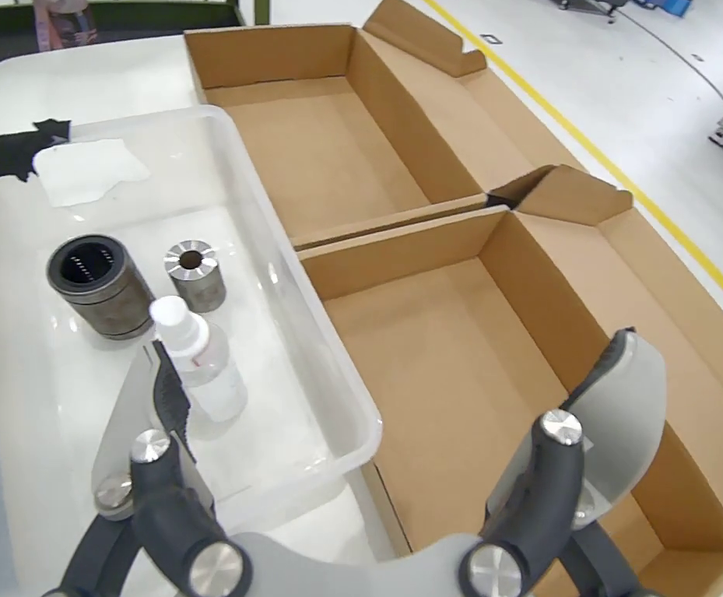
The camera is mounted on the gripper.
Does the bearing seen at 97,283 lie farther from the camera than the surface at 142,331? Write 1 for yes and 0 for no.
0
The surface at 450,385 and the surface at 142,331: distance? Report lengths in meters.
About 0.261 m apart.
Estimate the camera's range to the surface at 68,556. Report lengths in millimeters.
Depth: 223 mm.
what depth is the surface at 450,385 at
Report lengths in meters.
The camera is 0.319 m from the surface at 450,385.
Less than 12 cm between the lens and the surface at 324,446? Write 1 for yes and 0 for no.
0
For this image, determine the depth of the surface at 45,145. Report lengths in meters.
Depth: 0.274 m.
